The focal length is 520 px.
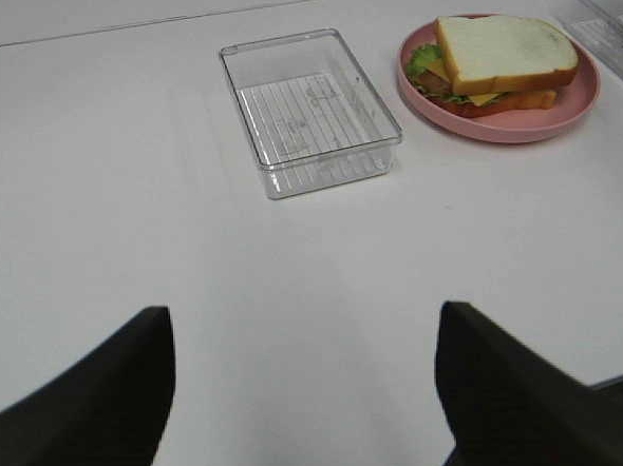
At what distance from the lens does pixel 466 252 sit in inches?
17.44

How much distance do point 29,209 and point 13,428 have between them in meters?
0.451

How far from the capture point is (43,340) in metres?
0.391

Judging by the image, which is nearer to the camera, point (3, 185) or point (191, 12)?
point (3, 185)

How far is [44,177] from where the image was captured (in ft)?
1.610

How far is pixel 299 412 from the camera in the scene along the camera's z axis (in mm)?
360

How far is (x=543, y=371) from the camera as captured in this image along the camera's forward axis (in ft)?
0.291

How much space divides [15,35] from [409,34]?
486 millimetres

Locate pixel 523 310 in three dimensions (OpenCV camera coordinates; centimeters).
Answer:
(16.2, 5.9, 41.0)

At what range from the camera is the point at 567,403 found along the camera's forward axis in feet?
0.260

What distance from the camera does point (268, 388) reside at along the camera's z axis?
0.370 m

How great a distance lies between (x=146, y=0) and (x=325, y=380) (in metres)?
0.578

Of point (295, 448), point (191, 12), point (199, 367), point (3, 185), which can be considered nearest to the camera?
point (295, 448)

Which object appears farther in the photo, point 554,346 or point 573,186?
point 573,186

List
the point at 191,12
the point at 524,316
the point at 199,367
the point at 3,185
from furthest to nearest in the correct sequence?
the point at 191,12, the point at 3,185, the point at 524,316, the point at 199,367

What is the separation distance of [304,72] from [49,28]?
339 millimetres

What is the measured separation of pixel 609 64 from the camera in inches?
23.81

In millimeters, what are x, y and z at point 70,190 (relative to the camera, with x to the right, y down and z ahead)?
(-224, -40, 482)

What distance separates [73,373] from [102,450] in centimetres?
1.4

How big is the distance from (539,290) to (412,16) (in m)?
0.419

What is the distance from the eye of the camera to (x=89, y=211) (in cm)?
46.6

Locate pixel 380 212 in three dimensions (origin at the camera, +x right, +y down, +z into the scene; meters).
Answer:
(0.062, -0.019, 0.469)

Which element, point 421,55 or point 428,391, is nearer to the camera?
point 428,391
